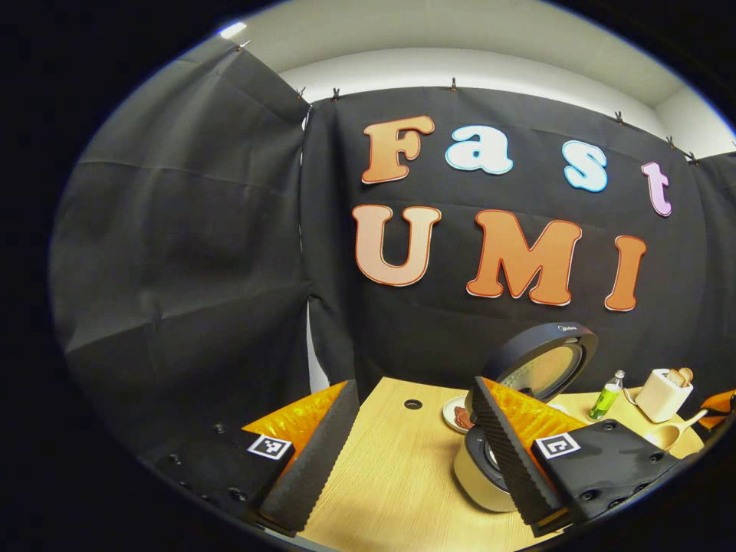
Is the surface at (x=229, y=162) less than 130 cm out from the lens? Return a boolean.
true
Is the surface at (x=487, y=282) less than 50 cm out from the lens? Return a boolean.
false
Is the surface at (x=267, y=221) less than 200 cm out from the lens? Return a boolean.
true
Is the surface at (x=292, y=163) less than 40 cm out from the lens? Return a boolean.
false
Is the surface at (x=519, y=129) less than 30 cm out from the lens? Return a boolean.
false
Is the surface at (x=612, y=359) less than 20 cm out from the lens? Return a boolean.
false
